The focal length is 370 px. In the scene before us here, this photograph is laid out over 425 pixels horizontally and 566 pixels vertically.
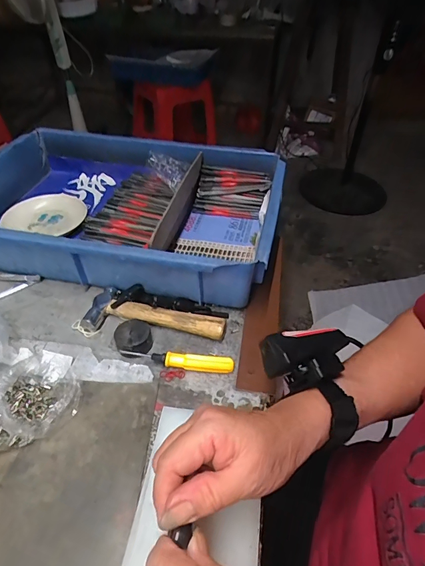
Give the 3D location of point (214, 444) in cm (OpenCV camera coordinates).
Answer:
(0.1, 10.0, 23.1)

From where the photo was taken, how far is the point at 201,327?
407 millimetres

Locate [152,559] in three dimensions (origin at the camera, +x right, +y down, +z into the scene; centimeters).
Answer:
(-3.3, 15.3, 20.6)

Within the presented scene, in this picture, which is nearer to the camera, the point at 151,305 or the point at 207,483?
the point at 207,483

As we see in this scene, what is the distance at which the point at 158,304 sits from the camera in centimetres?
43.7

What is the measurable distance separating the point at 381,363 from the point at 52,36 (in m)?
2.296

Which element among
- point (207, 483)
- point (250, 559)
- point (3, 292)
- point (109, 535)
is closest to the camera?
point (207, 483)

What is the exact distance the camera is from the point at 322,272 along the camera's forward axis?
4.864 ft

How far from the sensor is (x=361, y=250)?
1.708 metres

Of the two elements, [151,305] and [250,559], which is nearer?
[250,559]

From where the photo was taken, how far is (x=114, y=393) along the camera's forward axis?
1.192ft

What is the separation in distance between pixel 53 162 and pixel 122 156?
0.155m

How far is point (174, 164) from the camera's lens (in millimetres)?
614

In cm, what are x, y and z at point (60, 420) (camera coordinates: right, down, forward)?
(-13.9, 12.6, 34.0)

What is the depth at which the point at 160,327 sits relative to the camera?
1.396 ft

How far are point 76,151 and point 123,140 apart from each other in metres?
0.099

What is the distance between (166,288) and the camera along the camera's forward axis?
0.443 m

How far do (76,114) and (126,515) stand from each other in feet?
7.634

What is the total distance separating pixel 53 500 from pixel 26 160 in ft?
1.760

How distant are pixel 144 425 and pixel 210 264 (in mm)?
167

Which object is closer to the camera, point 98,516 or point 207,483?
point 207,483

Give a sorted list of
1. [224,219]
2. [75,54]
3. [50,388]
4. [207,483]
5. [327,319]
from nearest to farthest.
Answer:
[207,483] < [50,388] < [224,219] < [327,319] < [75,54]

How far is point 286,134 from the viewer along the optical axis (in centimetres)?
262.9
